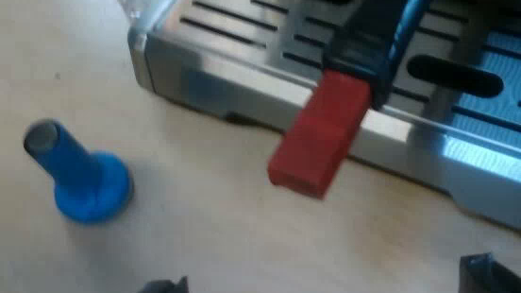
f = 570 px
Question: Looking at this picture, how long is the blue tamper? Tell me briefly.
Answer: I'd guess 73 mm.

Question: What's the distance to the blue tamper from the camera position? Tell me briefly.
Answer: 366 mm.

